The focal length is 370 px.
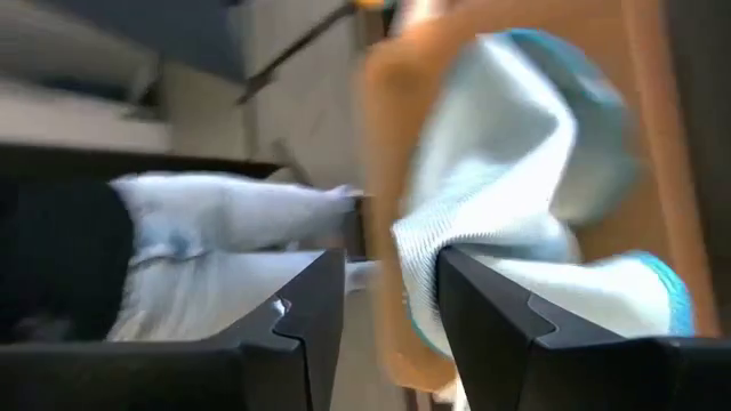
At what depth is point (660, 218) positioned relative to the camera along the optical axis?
19.9 centimetres

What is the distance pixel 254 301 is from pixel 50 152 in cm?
114.5

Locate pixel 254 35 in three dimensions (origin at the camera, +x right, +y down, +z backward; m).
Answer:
(-0.707, -1.088, -2.388)

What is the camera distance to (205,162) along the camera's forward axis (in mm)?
1623

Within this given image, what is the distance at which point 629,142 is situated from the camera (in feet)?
0.663

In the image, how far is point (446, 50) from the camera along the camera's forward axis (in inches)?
11.09

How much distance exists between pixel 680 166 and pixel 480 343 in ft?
0.682

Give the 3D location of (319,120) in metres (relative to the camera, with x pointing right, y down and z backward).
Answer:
(-0.223, -0.422, -1.866)

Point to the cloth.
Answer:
[417,257]

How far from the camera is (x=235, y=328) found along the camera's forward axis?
6.1 cm

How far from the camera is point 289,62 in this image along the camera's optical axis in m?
2.083

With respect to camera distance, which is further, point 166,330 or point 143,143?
point 143,143

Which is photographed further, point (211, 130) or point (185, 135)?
point (185, 135)

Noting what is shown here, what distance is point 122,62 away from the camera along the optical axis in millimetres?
3696

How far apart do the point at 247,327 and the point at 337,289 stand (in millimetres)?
26

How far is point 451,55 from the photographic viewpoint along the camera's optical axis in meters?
0.284

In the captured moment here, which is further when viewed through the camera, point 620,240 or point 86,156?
point 86,156

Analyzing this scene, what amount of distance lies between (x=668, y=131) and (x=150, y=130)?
13.904 ft
